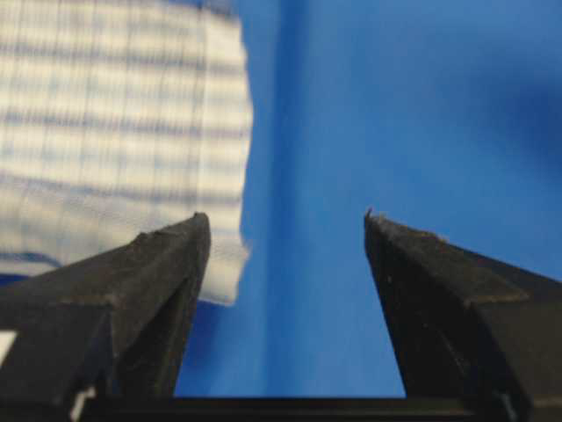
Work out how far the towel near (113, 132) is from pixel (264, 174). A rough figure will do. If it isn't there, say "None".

approx 63 millimetres

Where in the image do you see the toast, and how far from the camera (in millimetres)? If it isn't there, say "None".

None

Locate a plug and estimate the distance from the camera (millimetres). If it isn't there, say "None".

None

